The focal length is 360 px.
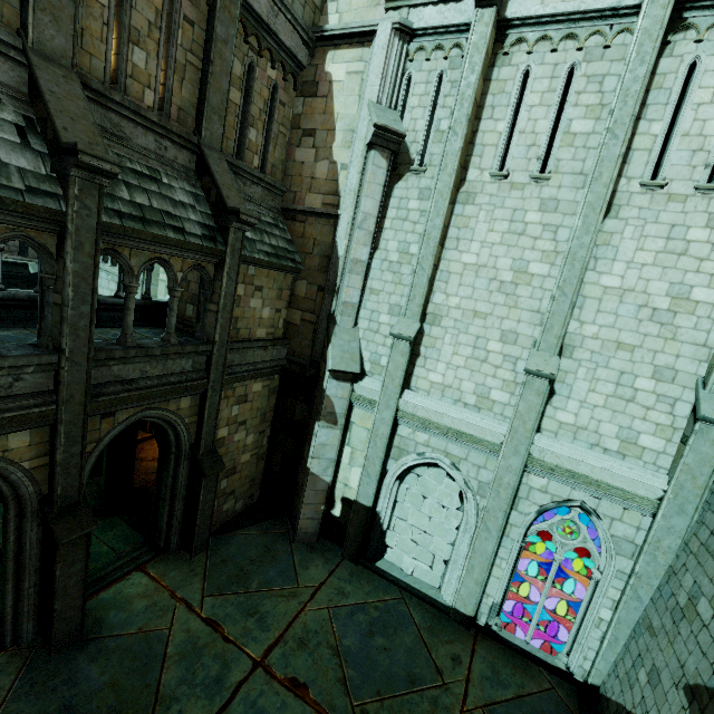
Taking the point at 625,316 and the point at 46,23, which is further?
the point at 625,316

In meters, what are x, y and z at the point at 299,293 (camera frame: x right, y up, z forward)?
(-1.88, 2.07, 11.71)

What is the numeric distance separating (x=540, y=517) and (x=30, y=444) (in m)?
11.0

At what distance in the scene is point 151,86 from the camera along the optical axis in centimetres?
737

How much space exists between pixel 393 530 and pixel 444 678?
11.9 ft

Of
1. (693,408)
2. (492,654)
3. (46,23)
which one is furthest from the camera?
(492,654)

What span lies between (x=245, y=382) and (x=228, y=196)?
4907mm

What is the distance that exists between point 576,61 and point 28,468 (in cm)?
1389

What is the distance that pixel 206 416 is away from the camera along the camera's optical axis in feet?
30.3

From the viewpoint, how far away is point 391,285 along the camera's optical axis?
10.3 metres

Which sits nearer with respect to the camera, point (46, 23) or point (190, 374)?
point (46, 23)

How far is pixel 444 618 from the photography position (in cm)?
966

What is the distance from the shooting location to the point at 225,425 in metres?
10.1

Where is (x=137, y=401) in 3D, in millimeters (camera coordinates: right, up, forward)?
(-4557, -916, 7422)

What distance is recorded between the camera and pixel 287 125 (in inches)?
430

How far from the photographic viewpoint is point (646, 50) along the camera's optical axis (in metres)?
7.17

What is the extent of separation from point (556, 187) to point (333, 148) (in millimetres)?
6324

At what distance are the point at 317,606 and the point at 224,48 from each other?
1375 centimetres

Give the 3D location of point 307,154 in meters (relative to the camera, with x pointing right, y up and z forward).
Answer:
(-1.55, 6.33, 11.16)

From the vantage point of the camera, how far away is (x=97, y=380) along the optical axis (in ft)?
22.4

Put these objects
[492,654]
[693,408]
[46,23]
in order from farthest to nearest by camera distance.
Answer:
[492,654]
[693,408]
[46,23]

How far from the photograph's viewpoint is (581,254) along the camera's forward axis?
7930 mm
